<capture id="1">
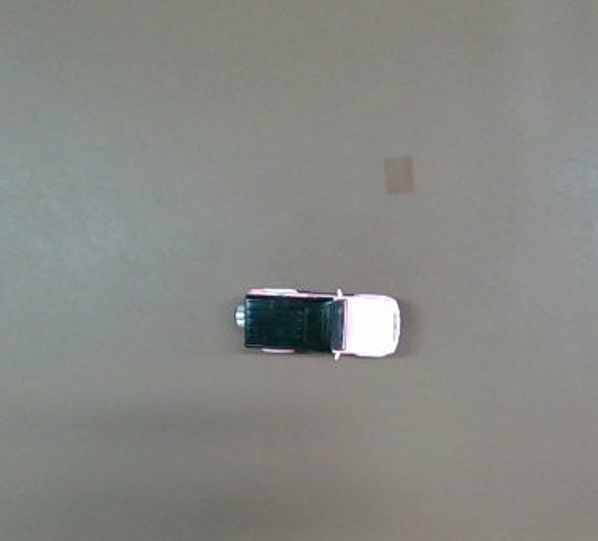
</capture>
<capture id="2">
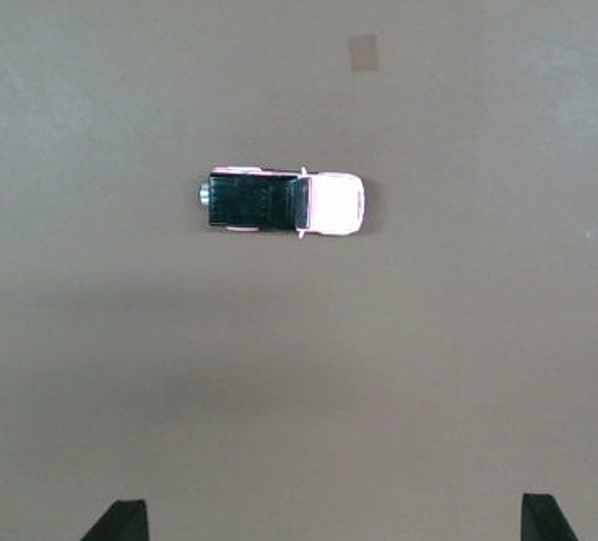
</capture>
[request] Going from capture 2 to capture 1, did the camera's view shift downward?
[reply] no
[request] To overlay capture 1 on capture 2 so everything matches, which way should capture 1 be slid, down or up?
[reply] up
